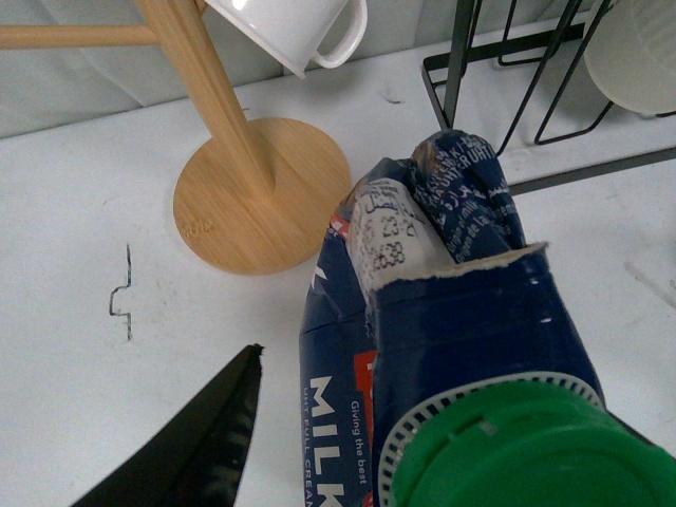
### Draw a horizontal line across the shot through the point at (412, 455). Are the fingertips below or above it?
Above.

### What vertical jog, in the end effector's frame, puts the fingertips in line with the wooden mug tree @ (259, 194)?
1.4 in down.

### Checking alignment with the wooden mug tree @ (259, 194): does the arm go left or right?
Left.

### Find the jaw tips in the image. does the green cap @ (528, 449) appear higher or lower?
Lower.

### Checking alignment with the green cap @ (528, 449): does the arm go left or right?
Right.

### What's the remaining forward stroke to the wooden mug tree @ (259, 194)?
7.5 in.

